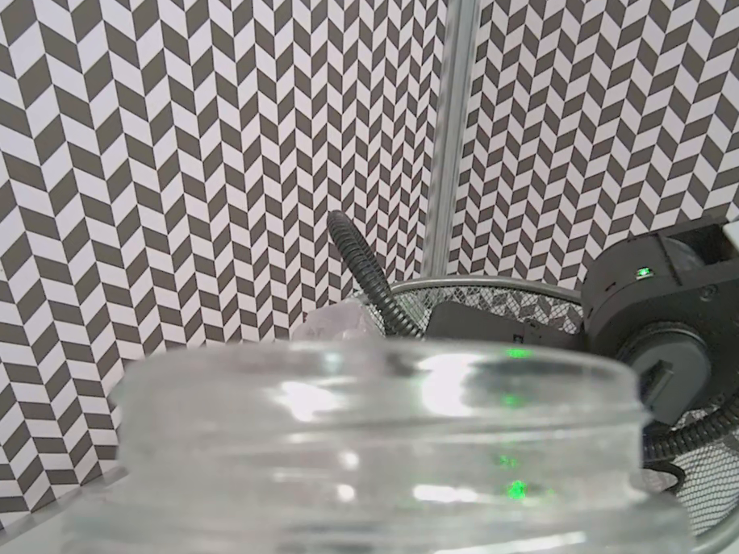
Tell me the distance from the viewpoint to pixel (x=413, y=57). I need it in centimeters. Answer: 70.3 cm
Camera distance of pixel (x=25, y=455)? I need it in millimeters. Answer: 457 mm
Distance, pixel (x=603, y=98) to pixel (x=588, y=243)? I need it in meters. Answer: 0.167 m
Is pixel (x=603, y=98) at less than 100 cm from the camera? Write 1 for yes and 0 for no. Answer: 1
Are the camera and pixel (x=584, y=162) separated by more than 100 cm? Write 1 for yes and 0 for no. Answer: 0
